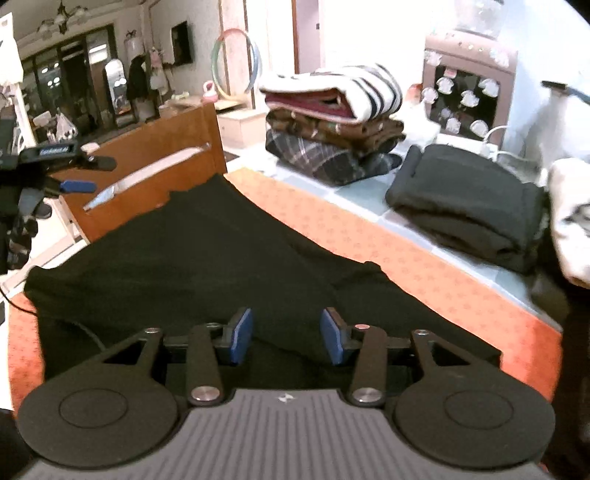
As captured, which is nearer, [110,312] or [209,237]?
[110,312]

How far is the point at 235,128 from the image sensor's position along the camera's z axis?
2.595 meters

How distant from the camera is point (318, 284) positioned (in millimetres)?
288

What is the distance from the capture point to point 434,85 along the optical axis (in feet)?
1.948

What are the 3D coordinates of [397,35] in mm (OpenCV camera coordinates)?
(412, -786, 727)

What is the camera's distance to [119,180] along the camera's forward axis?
517 millimetres

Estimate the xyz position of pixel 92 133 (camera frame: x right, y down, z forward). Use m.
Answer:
(-3.315, -1.967, 3.555)

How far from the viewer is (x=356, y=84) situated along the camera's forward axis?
1.154 ft

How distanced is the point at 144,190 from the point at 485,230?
2.164 ft

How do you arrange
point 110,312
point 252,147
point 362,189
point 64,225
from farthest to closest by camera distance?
point 252,147
point 64,225
point 362,189
point 110,312

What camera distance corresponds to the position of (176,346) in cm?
8.7

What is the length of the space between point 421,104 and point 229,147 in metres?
2.462

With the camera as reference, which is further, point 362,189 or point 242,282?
point 362,189

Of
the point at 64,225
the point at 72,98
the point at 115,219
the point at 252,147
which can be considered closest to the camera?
the point at 115,219

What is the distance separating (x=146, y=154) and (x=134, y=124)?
471.4 cm

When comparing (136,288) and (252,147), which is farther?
(252,147)

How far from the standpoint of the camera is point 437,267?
31.5 centimetres

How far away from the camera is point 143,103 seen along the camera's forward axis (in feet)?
12.166

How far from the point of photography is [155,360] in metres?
0.071

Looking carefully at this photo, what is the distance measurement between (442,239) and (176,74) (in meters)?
4.499

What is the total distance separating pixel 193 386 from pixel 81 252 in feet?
1.419

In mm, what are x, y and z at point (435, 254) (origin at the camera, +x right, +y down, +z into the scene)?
(201, 8, 332)

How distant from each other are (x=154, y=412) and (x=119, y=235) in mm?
421
